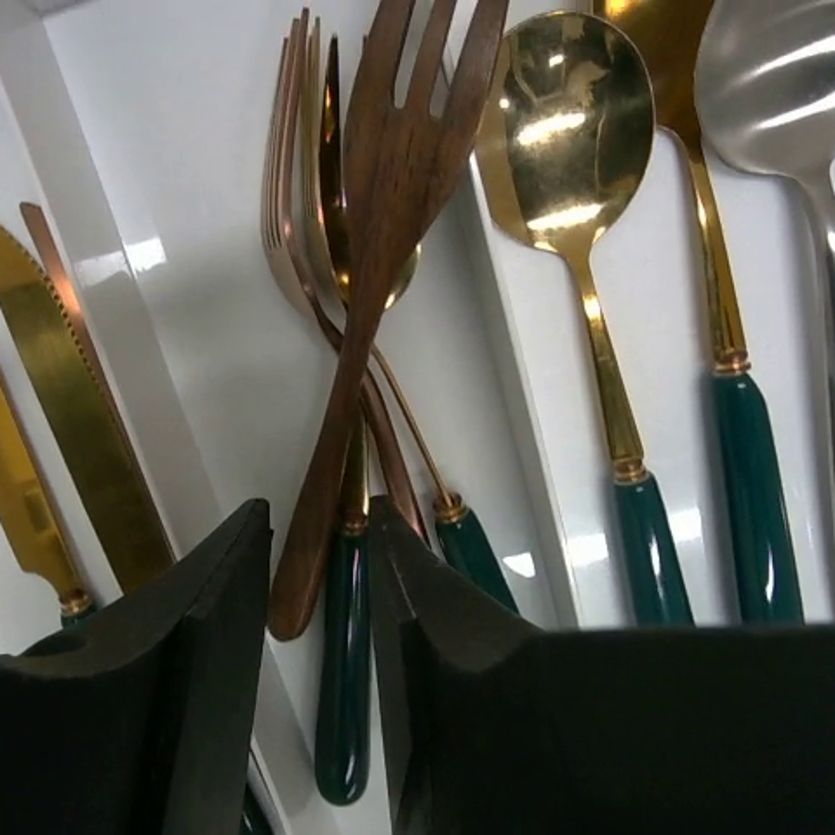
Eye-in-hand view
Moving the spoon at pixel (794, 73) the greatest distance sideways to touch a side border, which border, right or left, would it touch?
Left
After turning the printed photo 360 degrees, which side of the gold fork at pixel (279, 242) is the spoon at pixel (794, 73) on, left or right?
Right
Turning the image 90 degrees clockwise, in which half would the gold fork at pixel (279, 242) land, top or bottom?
Top
